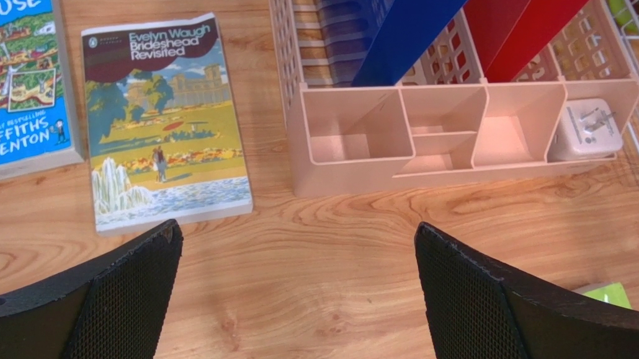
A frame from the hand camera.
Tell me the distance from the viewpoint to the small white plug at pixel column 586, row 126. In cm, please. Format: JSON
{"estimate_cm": 39.2}
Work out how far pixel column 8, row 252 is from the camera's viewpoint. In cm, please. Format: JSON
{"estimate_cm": 31.2}
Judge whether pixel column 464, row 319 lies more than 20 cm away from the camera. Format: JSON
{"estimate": false}
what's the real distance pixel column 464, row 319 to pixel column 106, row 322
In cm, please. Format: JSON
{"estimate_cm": 8.8}
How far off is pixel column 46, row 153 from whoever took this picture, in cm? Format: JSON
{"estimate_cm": 31.4}
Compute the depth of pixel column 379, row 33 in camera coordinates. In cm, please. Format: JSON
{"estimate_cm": 24.9}
